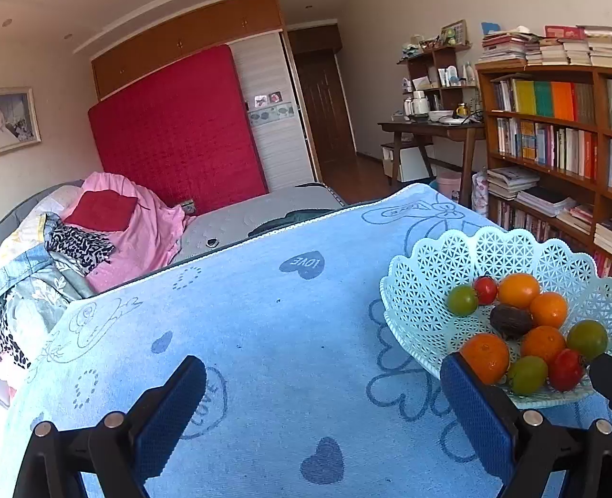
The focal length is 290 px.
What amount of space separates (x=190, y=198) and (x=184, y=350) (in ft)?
9.52

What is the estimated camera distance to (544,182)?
1.25 m

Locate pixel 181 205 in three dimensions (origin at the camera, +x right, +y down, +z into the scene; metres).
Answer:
(-1.296, -0.469, 2.863)

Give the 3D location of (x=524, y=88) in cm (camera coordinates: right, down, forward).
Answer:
(111.6, -87.9, 104.4)

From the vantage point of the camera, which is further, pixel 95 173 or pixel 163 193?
pixel 163 193

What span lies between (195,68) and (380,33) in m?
2.10

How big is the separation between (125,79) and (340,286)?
3771 mm

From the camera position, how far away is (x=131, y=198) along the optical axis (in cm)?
169.5

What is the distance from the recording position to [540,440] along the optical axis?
0.143ft

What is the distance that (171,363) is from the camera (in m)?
0.28

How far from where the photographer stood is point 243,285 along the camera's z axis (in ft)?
1.31

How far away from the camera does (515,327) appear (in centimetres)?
18.1

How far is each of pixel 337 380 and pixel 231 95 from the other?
9.895 feet

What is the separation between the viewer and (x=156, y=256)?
1.48 meters

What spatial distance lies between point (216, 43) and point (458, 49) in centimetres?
245.9

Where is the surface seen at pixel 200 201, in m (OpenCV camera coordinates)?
(-1.114, -0.508, 2.932)

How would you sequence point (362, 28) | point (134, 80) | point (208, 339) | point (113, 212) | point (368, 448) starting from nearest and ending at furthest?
point (368, 448), point (208, 339), point (113, 212), point (134, 80), point (362, 28)

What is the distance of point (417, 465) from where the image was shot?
5.49 inches

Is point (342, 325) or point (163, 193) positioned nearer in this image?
point (342, 325)

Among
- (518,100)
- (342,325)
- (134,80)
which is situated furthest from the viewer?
(134,80)

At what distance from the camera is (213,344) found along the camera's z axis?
0.983ft

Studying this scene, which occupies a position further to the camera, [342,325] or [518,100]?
[518,100]

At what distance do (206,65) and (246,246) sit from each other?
9.356ft
